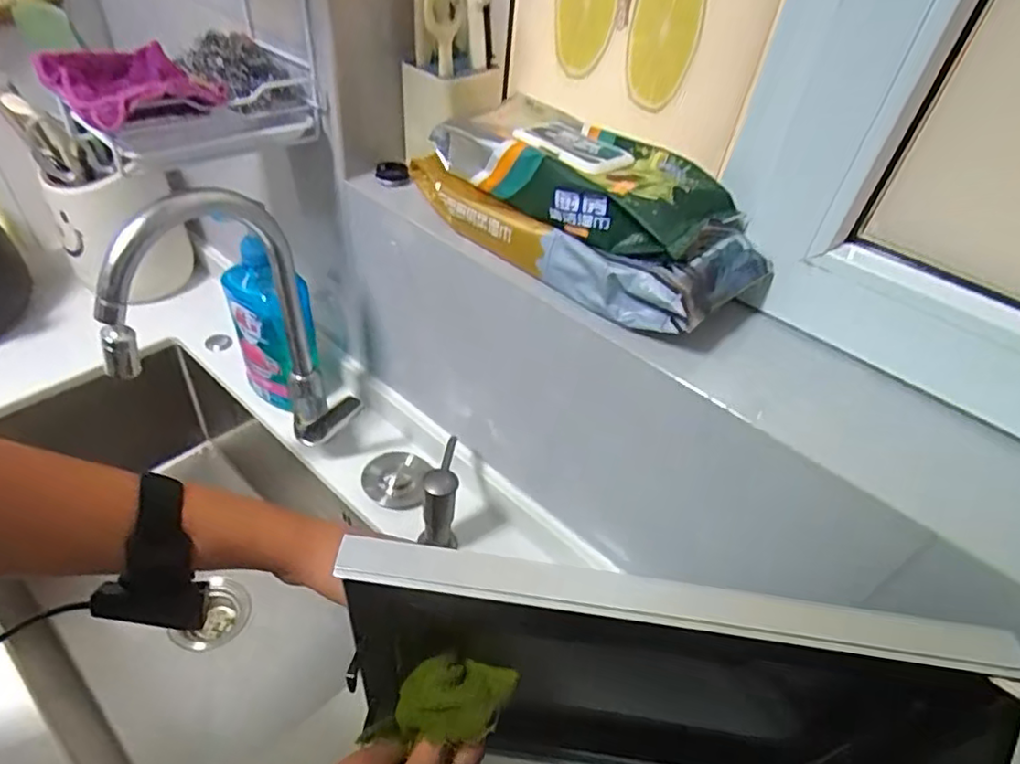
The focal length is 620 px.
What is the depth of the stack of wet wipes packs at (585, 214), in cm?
53.2
